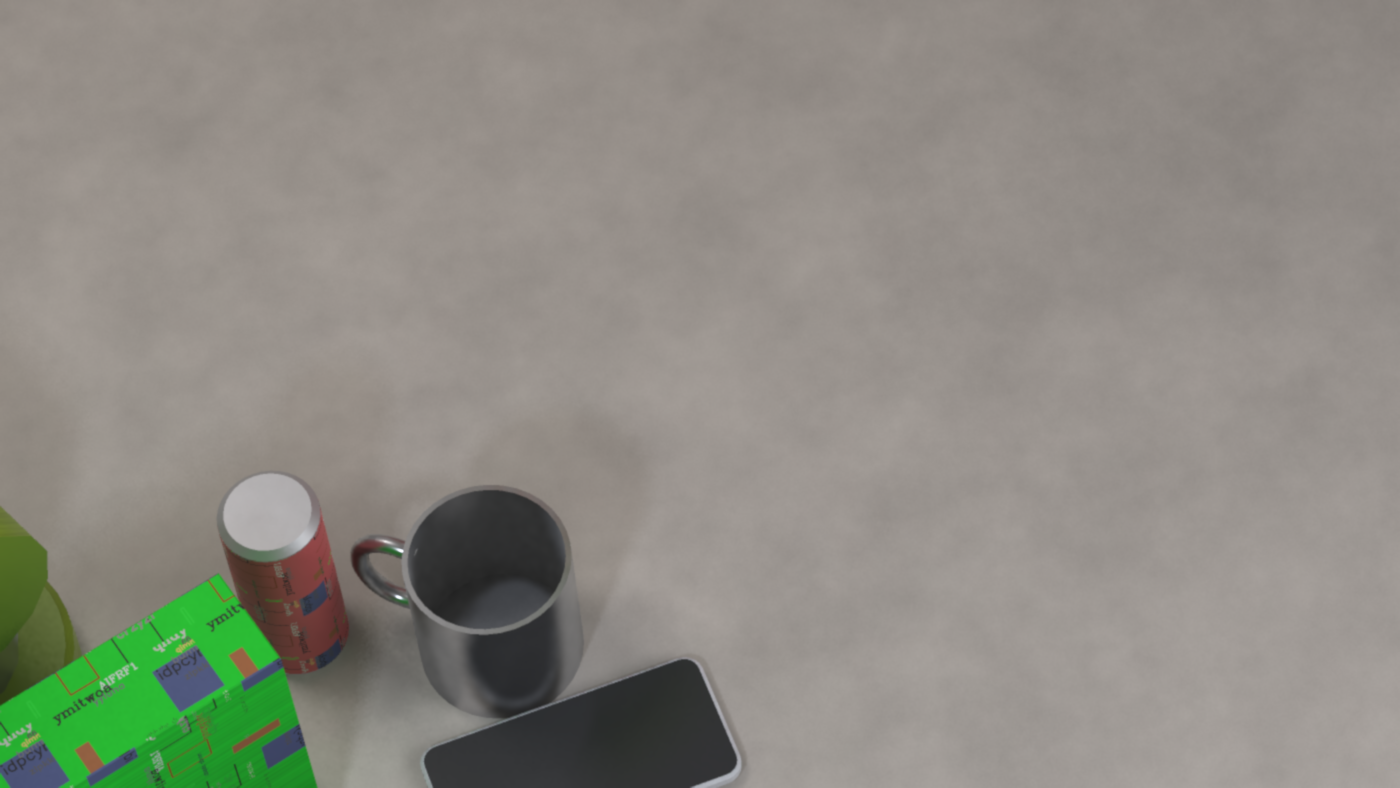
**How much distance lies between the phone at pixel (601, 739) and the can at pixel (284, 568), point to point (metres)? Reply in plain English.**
Just about 0.20 m.

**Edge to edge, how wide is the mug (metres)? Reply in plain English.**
0.09 m or so.

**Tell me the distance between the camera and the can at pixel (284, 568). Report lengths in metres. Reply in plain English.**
I'd estimate 2.04 m.

